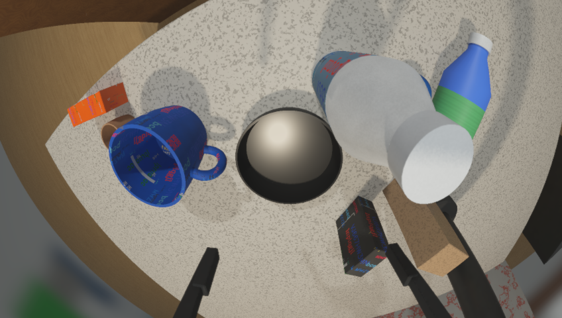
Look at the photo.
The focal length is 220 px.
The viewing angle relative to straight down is 30°.
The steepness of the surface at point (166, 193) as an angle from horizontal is 88°.
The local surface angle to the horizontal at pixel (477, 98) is 14°.
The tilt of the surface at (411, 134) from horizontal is 90°.
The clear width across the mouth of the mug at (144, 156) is 8.7 centimetres.
